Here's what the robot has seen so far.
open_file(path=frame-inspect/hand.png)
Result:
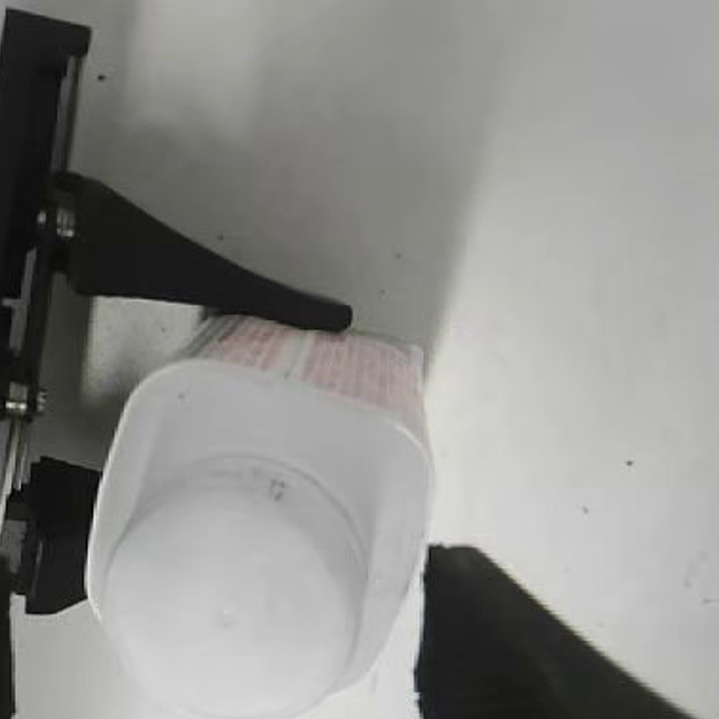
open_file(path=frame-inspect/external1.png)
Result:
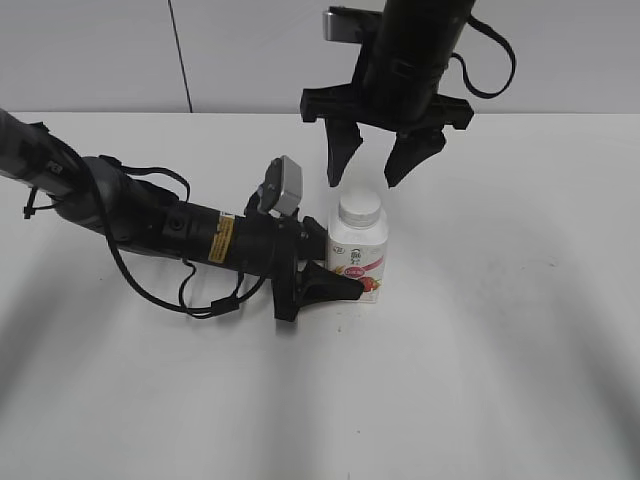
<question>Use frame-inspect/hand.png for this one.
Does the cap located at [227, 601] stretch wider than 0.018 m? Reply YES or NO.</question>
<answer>YES</answer>
